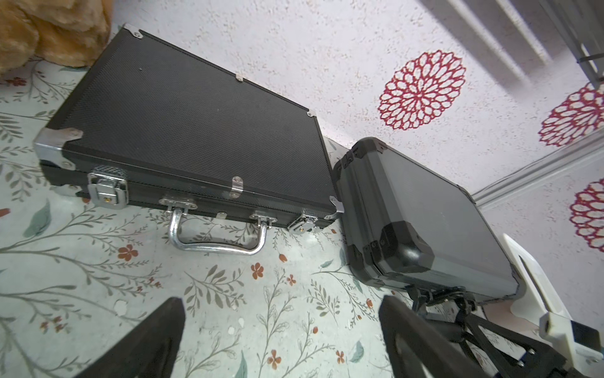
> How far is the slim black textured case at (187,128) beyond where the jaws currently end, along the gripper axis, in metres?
approx. 0.164 metres
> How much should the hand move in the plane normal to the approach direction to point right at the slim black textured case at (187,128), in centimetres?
10.5 centimetres to the left, then 3.9 centimetres up
